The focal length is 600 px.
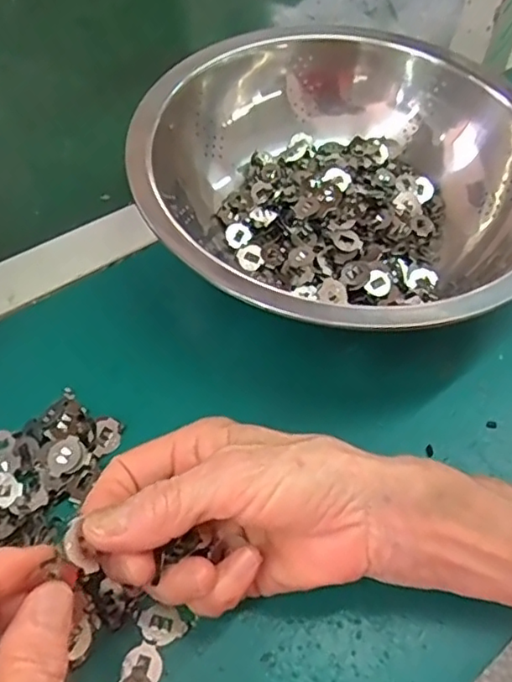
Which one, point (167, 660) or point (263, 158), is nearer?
point (167, 660)

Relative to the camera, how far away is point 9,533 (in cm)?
28.7

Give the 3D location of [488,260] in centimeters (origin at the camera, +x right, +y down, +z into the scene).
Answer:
(14.4, -5.0, 36.3)

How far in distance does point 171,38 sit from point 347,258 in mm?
337

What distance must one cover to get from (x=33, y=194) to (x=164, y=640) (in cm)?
31.2

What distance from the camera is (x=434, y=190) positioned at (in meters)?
0.423

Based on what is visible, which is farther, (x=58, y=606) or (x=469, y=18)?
(x=469, y=18)

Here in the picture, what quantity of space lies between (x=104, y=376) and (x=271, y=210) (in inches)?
6.16

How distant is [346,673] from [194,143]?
1.054 feet

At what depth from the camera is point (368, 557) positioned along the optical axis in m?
0.239

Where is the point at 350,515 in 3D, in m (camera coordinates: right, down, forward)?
(0.036, 0.067, 0.235)

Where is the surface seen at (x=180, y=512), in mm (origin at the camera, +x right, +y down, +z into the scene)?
(-28, 63, 229)

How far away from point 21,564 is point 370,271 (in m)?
0.248

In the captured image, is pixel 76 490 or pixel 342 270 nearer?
pixel 76 490

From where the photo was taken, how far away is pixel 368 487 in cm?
23.6

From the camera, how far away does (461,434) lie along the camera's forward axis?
0.328 metres

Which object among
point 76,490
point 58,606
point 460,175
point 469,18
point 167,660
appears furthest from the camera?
point 469,18

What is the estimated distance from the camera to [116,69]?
1.708 ft

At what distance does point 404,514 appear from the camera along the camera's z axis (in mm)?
238

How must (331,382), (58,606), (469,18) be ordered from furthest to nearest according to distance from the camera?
(469,18) → (331,382) → (58,606)

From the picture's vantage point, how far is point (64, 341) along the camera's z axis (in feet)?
1.176

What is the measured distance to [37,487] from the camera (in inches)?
11.79

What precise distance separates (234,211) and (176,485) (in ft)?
0.746
